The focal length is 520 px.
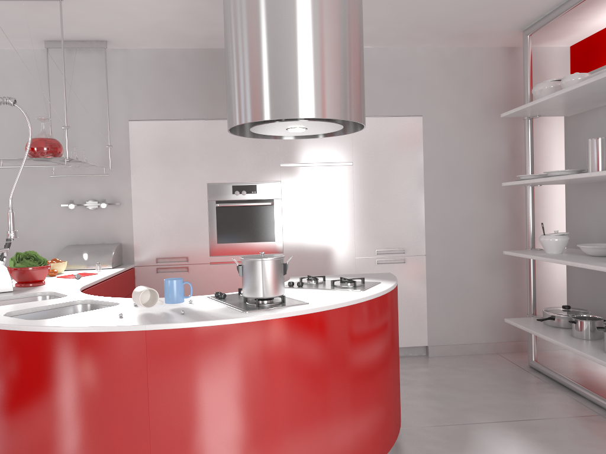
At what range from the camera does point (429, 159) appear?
4401 millimetres

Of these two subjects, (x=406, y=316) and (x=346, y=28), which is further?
(x=406, y=316)

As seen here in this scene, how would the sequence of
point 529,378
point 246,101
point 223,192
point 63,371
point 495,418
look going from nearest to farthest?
point 63,371, point 246,101, point 495,418, point 529,378, point 223,192

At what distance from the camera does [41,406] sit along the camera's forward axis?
1.92 m

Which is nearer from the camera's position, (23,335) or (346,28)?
(23,335)

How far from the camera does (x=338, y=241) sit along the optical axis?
4.36 m

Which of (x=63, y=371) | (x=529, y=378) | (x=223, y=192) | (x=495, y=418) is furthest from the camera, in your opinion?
(x=223, y=192)

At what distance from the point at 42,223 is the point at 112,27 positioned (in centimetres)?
162

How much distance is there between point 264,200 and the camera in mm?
4295

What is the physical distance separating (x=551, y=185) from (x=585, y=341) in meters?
1.70

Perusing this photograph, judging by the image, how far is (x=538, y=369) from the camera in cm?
393

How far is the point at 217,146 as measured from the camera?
4.25 m

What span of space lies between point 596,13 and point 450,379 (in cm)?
281

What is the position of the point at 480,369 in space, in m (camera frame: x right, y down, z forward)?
(1.38, 1.10, 4.07)

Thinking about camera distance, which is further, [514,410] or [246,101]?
[514,410]

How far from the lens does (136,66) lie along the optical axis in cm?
418

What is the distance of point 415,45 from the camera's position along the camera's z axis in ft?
14.1

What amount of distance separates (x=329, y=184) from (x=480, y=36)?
1.66m

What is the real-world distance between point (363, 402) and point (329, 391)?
0.25 metres

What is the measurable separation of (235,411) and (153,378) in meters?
0.33

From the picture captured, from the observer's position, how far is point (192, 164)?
13.9 ft

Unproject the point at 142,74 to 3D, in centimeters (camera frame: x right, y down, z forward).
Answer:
(-128, -122, 418)

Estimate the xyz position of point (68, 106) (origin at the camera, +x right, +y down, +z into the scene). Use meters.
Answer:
(-1.85, -0.95, 4.14)
